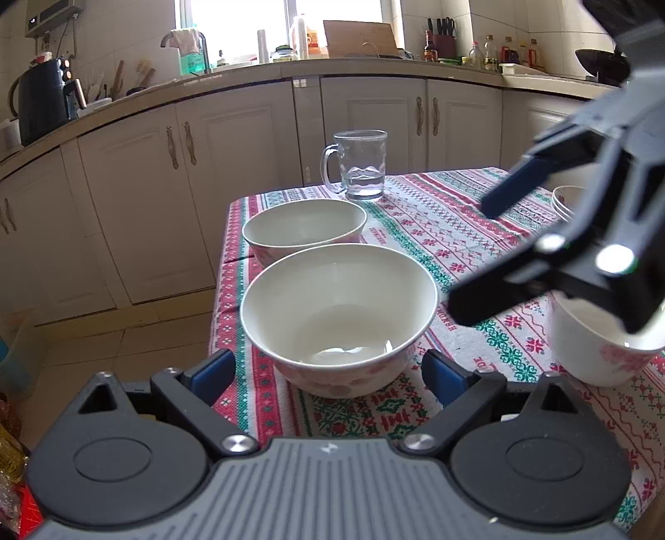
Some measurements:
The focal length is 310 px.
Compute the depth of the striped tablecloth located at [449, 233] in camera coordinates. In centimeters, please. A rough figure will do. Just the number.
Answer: 33
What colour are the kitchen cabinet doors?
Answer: The cabinet doors are white or off-white.
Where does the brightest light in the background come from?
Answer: The window
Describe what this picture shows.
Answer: A black gripper faces white bowls and a clear glass mug on a patterned tablecloth in a kitchen, with another dark gripper reaching in from the right.
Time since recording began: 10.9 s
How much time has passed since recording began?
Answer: 10.9 seconds
